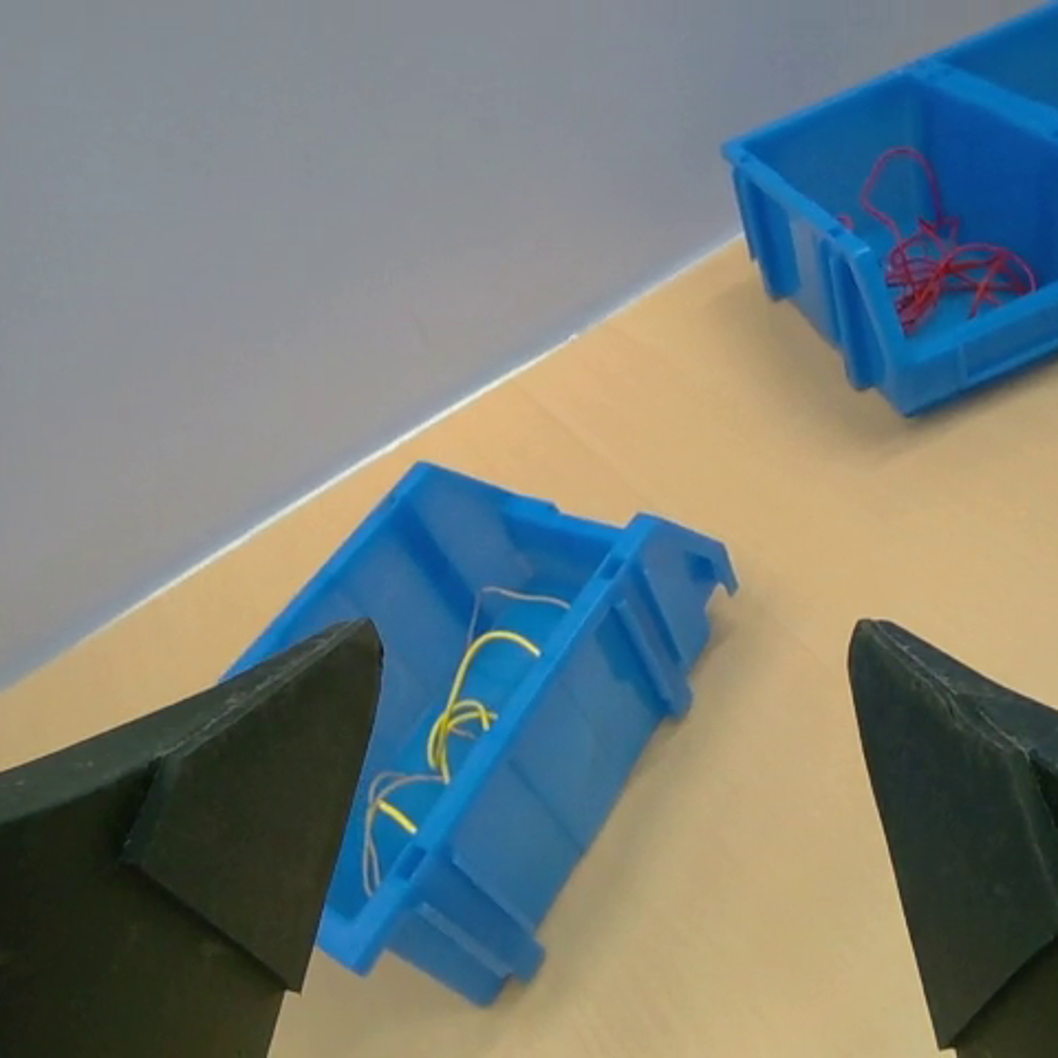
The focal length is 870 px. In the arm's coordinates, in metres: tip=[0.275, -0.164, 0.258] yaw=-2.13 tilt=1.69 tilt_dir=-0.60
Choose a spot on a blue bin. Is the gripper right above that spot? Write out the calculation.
Blue bin: at (457, 556)
Going straight down, the gripper lands at: (827, 1049)
Error right in the image ≈ -0.155 m
Error up in the image ≈ 0.239 m
Image right, in the arm's axes = (cos(yaw), sin(yaw)) = (cos(-2.13), sin(-2.13)) = (-0.531, -0.848)
Image up, in the arm's axes = (-sin(yaw), cos(yaw)) = (0.848, -0.531)
Move = error right * image right + error up * image up = -0.155 * (-0.531, -0.848) + 0.239 * (0.848, -0.531) = (0.285, 0.005) m
New position = tip + move = (0.275, -0.164) + (0.285, 0.005) = (0.560, -0.159) m
Length of the move = sqrt(0.285^2 + 0.005^2) = 0.285 m
Lined up (within 0.02 m)? 0.285 >= 0.02, so no
